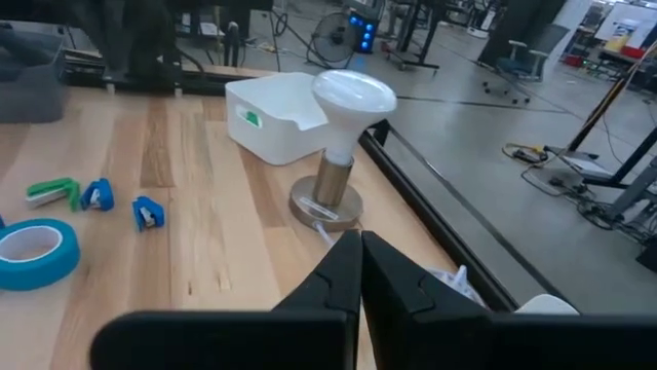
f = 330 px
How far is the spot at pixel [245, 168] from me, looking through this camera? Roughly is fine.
48 cm.
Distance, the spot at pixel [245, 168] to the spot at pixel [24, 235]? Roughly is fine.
25 cm.
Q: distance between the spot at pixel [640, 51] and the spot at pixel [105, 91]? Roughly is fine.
348 cm.
